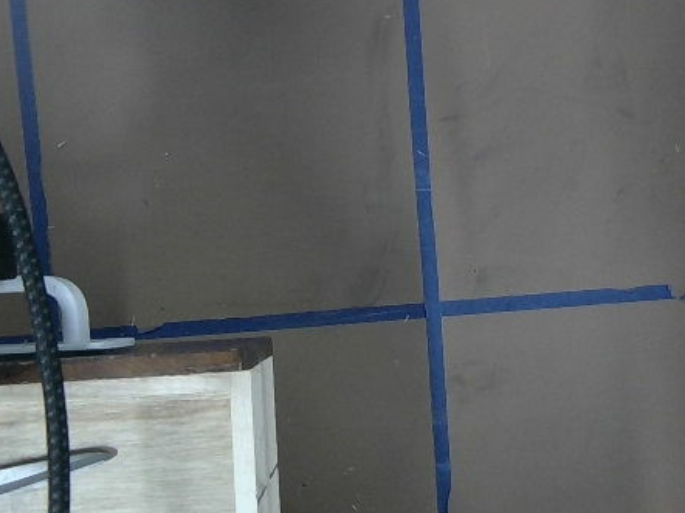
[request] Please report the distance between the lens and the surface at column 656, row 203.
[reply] About 44.8 cm from the camera.
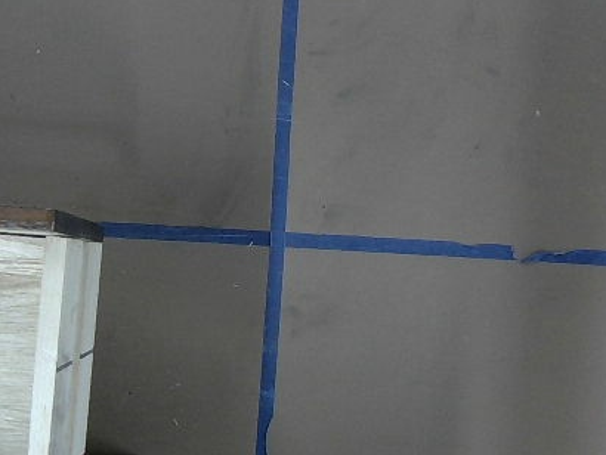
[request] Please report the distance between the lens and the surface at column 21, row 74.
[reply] About 43.8 cm from the camera.
